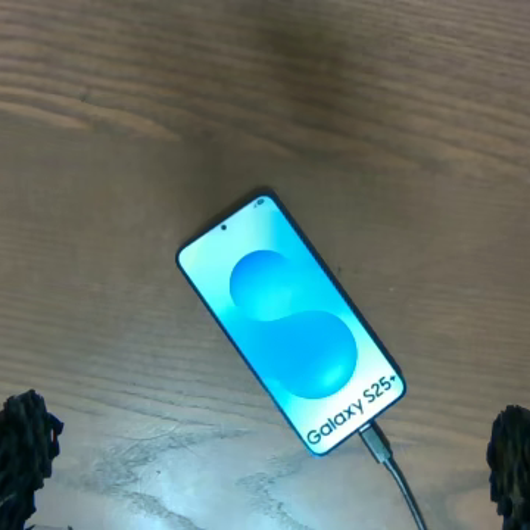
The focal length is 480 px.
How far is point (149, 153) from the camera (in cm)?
31.1
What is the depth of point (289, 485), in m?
0.299
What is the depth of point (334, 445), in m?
0.296
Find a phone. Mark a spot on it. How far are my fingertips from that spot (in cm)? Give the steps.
Where the fingertips would meet: pixel (267, 435), depth ~ 9.5 cm
Phone: pixel (292, 323), depth ~ 29.9 cm
Forward = object depth - fingertip depth = 29.9 - 9.5 = 20.4 cm
Right of the fingertips ~ 1.4 cm
Down from the fingertips ~ 0.2 cm
Distance = sqrt(forward**2 + right**2 + down**2) = sqrt(20.4**2 + 1.4**2 + 0.2**2) = 20.4 cm
